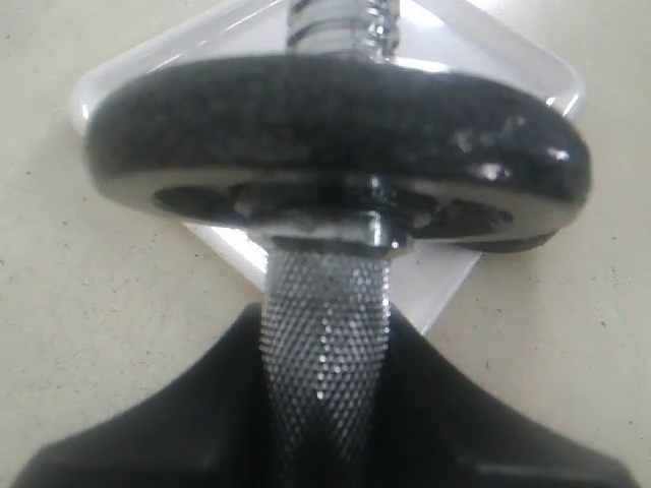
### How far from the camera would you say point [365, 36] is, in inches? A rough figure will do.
Estimated at 4 in.

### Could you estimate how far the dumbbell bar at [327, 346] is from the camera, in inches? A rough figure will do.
Somewhere near 3 in.

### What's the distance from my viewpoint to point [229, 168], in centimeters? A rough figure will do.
6 cm, roughly.

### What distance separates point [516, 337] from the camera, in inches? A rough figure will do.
It's about 9 in away.

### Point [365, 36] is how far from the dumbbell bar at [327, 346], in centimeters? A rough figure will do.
Approximately 6 cm.

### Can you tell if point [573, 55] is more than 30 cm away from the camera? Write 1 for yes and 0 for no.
1

